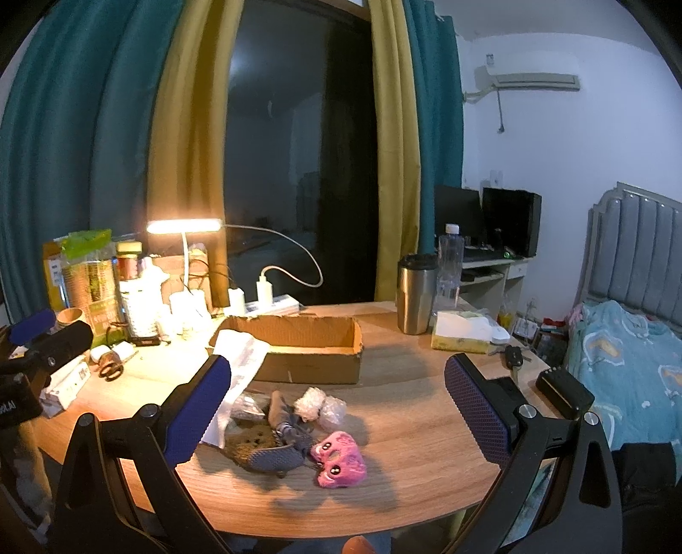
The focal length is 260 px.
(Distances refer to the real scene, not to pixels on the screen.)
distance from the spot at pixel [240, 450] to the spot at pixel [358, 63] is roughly 168 cm
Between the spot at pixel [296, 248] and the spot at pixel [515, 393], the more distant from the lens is the spot at pixel [296, 248].
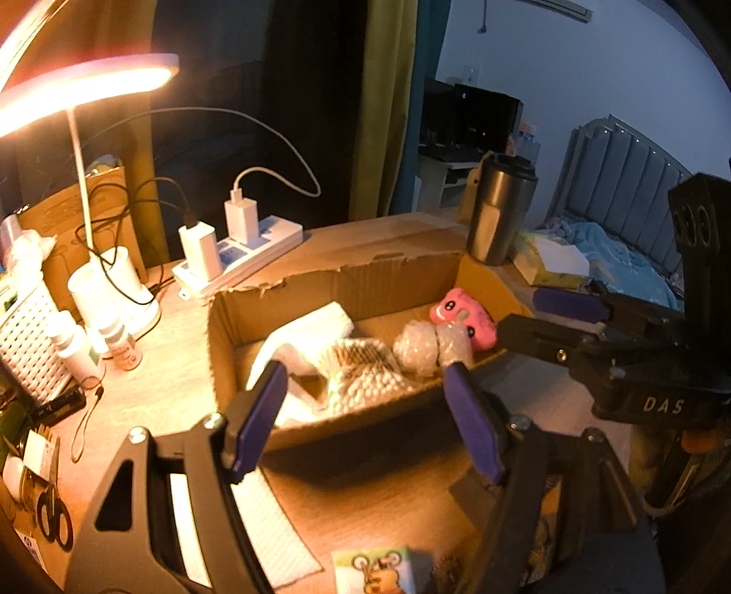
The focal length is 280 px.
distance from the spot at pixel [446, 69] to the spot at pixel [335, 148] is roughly 136 cm
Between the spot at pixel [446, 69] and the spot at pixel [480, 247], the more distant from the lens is the spot at pixel [446, 69].
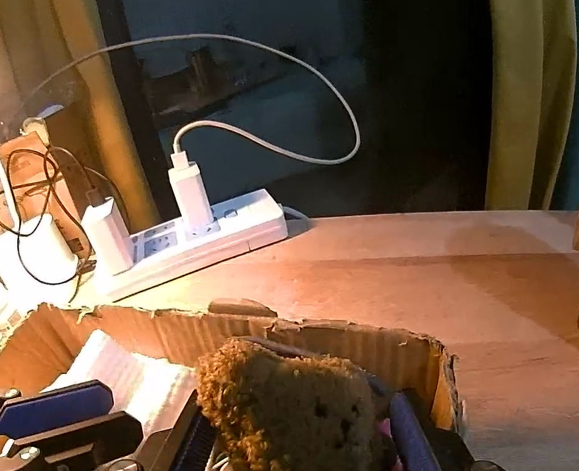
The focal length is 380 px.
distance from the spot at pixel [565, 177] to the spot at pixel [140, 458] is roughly 91 cm
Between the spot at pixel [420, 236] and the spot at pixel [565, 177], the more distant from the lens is the spot at pixel [565, 177].
